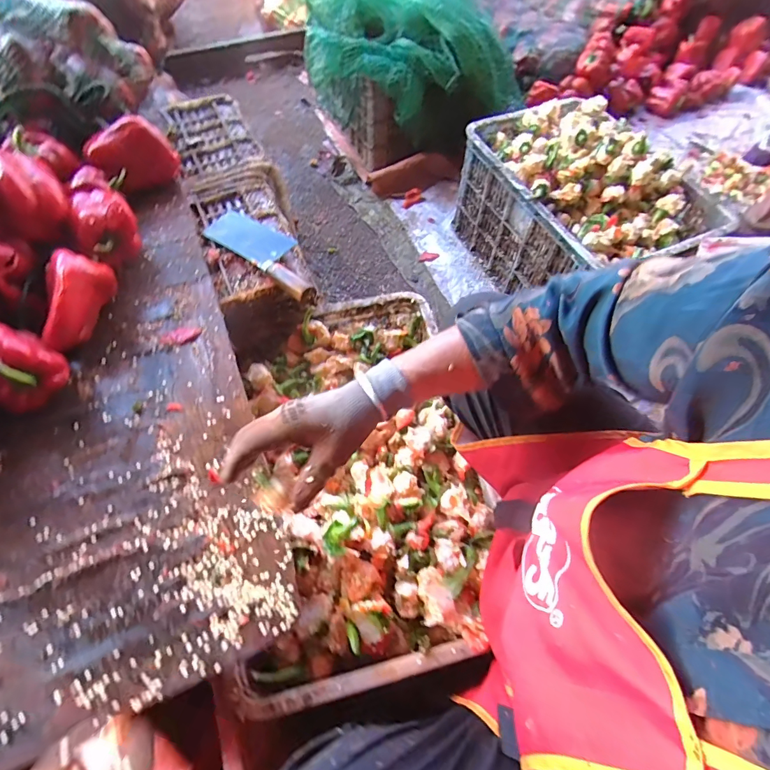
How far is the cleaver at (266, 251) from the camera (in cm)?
66.0
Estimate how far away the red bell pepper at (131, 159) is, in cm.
68.1
